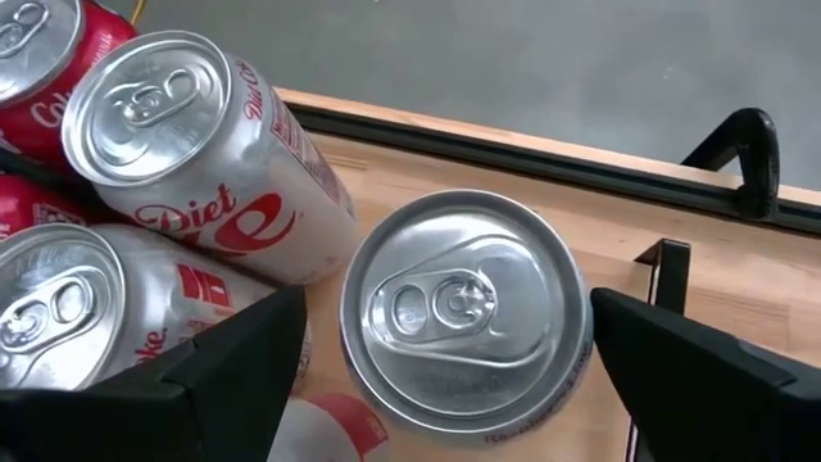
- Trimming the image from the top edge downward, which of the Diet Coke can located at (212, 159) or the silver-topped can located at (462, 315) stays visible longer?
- The silver-topped can
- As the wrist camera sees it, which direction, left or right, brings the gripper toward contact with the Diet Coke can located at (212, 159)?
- Left
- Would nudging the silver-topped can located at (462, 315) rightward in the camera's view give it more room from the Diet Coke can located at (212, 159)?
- Yes
